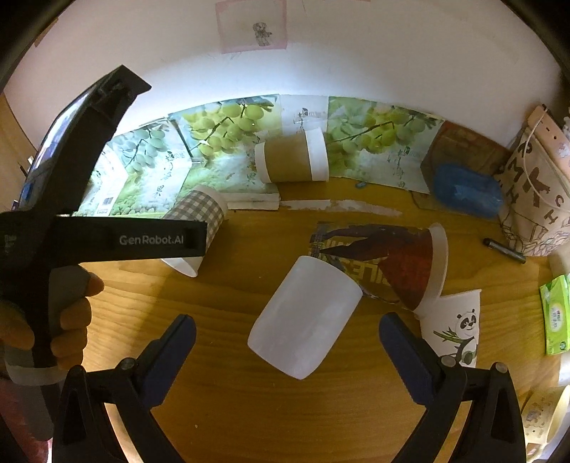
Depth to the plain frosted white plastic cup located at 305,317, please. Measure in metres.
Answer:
The plain frosted white plastic cup located at 305,317 appears at a camera distance of 0.15 m.
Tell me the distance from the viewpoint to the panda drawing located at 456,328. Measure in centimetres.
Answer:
From the lens, the panda drawing located at 456,328 is about 13 cm away.
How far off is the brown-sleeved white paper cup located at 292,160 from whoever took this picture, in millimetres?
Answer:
The z-distance from the camera to the brown-sleeved white paper cup located at 292,160 is 228 mm.
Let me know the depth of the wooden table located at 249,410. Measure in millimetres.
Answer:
The camera is separated from the wooden table located at 249,410 by 166 mm.
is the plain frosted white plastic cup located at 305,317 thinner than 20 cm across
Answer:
Yes
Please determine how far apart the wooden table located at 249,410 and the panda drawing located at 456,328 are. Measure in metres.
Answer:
Going straight from the wooden table located at 249,410 to the panda drawing located at 456,328 covers 0.20 m.
